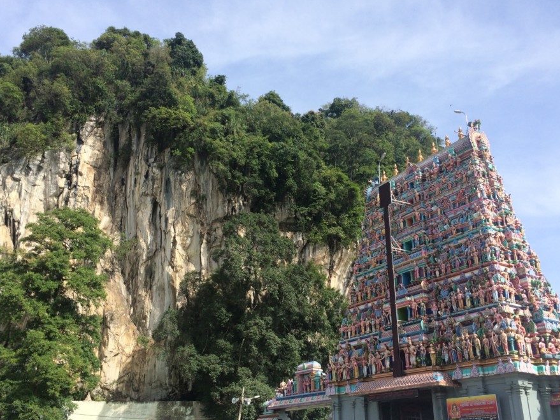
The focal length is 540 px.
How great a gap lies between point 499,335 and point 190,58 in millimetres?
32268

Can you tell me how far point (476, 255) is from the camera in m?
16.3

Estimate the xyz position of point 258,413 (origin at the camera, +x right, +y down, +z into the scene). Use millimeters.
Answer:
(-906, 8811, 23406)

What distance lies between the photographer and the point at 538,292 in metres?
15.6

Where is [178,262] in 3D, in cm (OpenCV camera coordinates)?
(-536, 274, 2834)

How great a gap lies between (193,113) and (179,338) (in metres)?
13.7

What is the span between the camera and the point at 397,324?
17.2 metres

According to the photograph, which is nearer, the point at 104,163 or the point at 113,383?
the point at 113,383

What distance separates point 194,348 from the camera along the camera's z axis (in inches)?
957

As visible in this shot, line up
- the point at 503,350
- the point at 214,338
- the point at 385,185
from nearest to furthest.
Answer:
the point at 503,350 → the point at 385,185 → the point at 214,338

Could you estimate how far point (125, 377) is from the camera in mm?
25992

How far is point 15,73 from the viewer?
33557 mm

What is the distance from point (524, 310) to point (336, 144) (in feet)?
77.1

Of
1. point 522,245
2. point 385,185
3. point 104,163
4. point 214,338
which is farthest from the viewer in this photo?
point 104,163

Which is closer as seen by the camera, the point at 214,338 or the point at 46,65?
the point at 214,338

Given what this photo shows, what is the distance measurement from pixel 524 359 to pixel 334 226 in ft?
59.0

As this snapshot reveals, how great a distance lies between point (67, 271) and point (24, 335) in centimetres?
291

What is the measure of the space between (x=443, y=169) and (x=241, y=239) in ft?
35.4

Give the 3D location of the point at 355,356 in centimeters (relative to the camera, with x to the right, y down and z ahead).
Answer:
(250, 487, 1796)

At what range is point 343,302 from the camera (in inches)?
1092

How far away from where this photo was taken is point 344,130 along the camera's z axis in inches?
1552

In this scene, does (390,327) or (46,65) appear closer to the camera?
(390,327)

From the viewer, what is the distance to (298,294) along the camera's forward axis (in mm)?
26136
